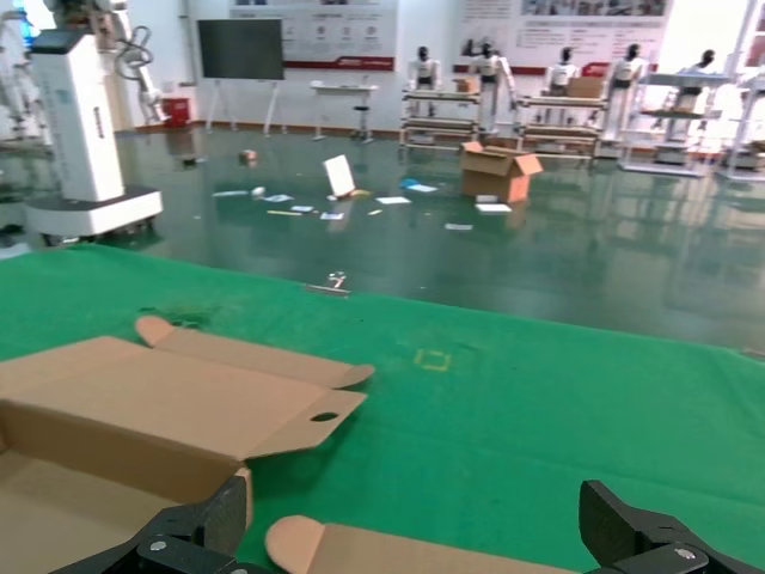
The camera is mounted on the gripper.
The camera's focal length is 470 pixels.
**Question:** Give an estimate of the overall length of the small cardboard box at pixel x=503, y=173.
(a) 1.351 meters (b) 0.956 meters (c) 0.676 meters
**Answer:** (c) 0.676 meters

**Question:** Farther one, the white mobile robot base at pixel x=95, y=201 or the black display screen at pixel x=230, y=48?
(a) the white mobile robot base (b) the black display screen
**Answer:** (b) the black display screen

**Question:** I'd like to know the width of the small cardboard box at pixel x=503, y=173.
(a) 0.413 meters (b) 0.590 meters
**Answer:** (a) 0.413 meters

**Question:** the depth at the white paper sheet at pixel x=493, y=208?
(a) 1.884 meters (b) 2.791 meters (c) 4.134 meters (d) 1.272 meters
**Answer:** (c) 4.134 meters

